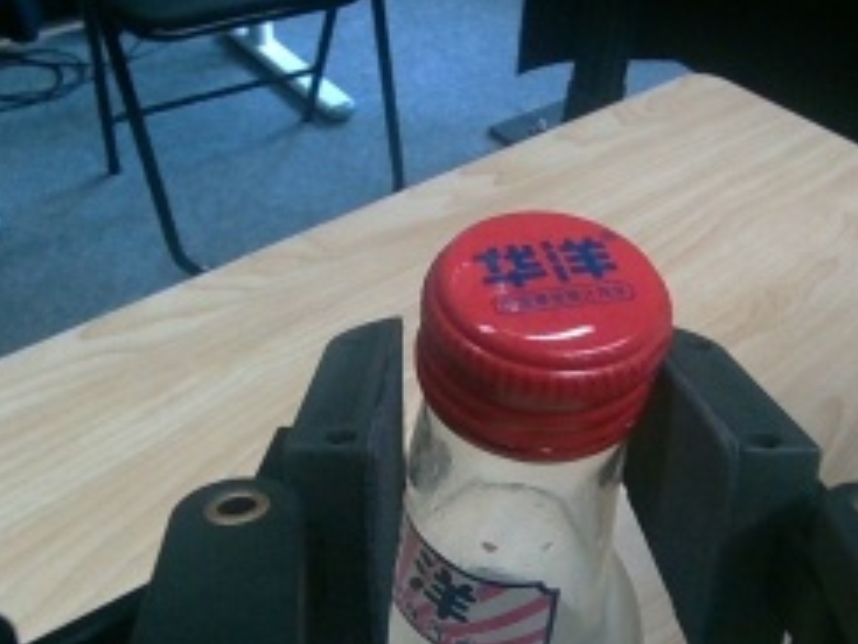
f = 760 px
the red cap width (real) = 2.7 cm.
